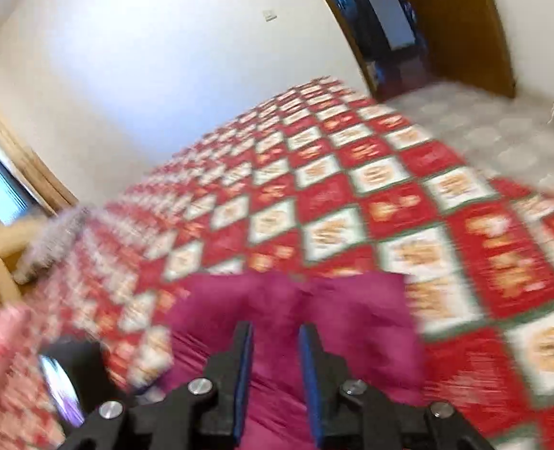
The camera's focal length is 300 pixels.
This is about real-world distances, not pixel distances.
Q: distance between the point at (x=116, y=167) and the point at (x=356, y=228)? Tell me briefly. ~83.4 in
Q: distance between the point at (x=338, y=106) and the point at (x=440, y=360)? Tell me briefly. ~28.0 in
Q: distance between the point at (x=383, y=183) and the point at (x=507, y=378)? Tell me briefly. ~12.4 in
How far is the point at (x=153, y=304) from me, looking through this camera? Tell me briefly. I'd estimate 19.0 in.
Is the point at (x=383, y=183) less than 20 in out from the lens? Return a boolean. true
